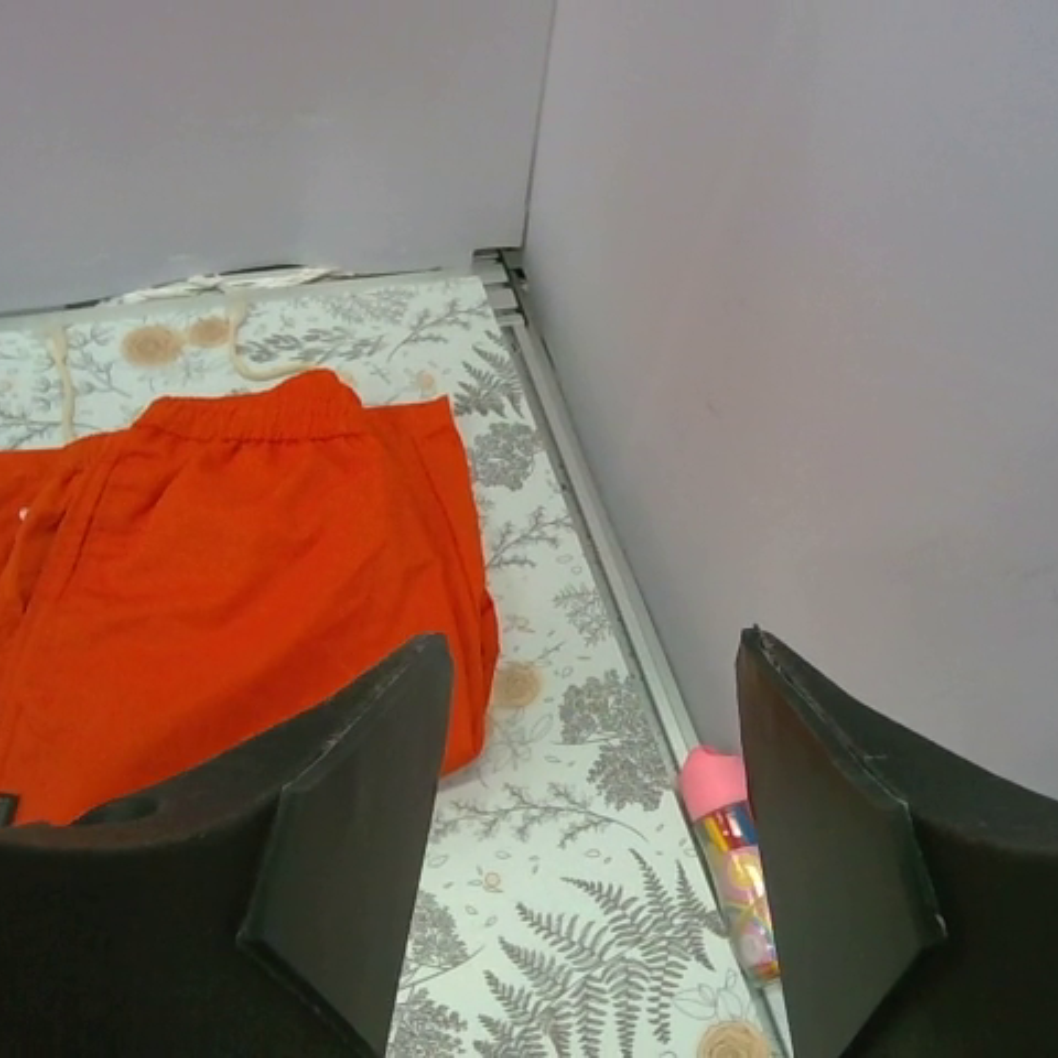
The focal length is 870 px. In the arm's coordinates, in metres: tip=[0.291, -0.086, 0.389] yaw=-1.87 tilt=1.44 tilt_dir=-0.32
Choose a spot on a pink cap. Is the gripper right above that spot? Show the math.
Pink cap: pixel (710, 776)
Where the gripper would land: (476, 940)
Gap right in the picture ≈ 0.130 m
Gap up in the picture ≈ 0.090 m
Picture right, in the arm's axes = (cos(yaw), sin(yaw)) = (cos(-1.87), sin(-1.87)) = (-0.295, -0.956)
Picture up, in the arm's axes = (-sin(yaw), cos(yaw)) = (0.956, -0.295)
Move = gap right × picture right + gap up × picture up = 0.130 × (-0.295, -0.956) + 0.090 × (0.956, -0.295) = (0.048, -0.151) m
New position = tip + move = (0.291, -0.086) + (0.048, -0.151) = (0.339, -0.237) m
Length of the move = √(0.048² + (-0.151)²) = 0.158 m
Lined up (within 0.02 m)? 0.158 ≥ 0.02, so no
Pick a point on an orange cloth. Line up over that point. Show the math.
Orange cloth: pixel (181, 578)
Where the gripper would land: (476, 940)
Gap right in the picture ≈ -0.183 m
Gap up in the picture ≈ 0.175 m
Picture right, in the arm's axes = (cos(yaw), sin(yaw)) = (cos(-1.87), sin(-1.87)) = (-0.295, -0.956)
Picture up, in the arm's axes = (-sin(yaw), cos(yaw)) = (0.956, -0.295)
Move = gap right × picture right + gap up × picture up = -0.183 × (-0.295, -0.956) + 0.175 × (0.956, -0.295) = (0.221, 0.123) m
New position = tip + move = (0.291, -0.086) + (0.221, 0.123) = (0.512, 0.037) m
Length of the move = √(0.221² + 0.123²) = 0.253 m
Lined up before the move (within 0.02 m)? 0.253 ≥ 0.02, so no
